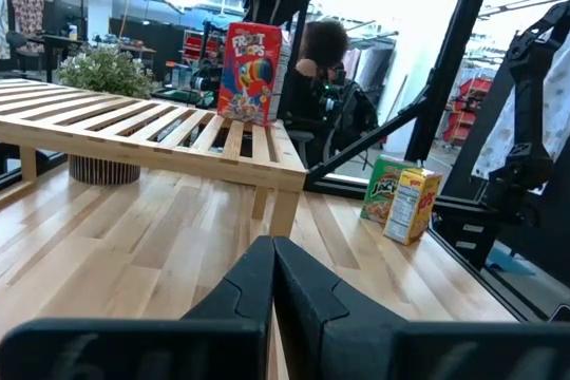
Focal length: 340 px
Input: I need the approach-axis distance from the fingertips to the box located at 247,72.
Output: 35.1 centimetres
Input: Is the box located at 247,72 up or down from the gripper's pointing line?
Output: up
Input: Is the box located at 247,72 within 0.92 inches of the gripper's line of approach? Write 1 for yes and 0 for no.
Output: 0
